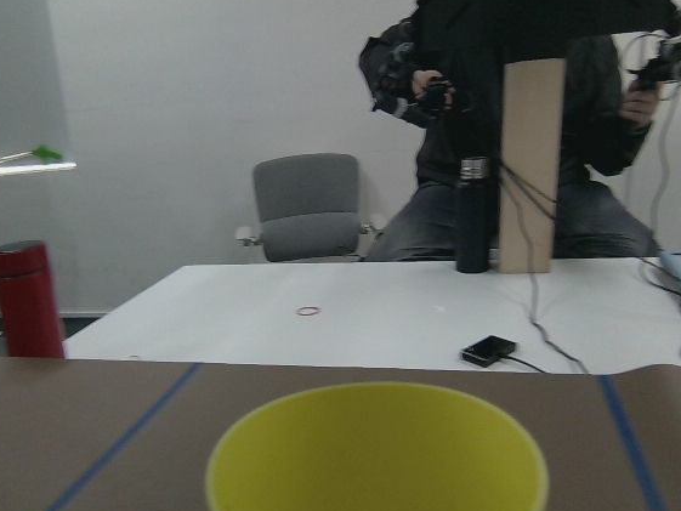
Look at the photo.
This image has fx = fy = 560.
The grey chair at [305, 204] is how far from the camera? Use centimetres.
220.5 cm
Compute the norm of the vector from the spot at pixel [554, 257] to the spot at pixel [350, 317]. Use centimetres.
49.3 cm
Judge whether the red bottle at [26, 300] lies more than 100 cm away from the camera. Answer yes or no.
no
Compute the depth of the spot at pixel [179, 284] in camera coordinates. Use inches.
46.8 in
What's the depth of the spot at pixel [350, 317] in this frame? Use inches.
37.2 in
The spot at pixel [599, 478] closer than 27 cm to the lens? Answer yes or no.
no
